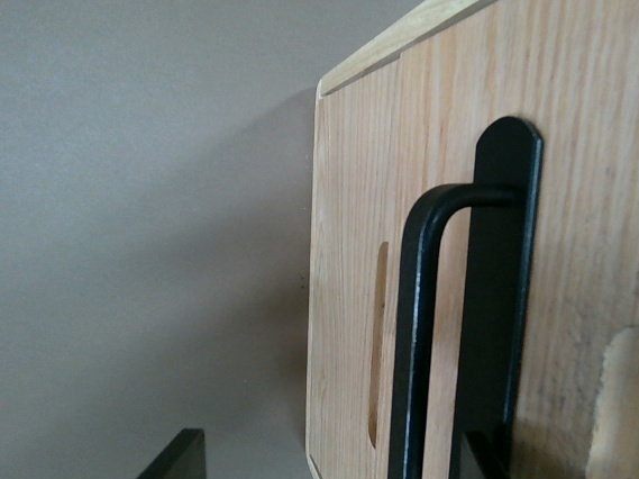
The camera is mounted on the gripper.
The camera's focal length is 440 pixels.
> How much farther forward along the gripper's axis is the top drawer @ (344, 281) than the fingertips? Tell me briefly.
13.6 centimeters.
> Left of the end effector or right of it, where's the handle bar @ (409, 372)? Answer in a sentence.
That's right.
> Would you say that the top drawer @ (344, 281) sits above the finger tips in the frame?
Yes.
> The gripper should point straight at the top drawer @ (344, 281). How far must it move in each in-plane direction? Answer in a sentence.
That's 0.1 centimeters right and 2.6 centimeters up.
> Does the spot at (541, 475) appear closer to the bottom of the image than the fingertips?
Yes.
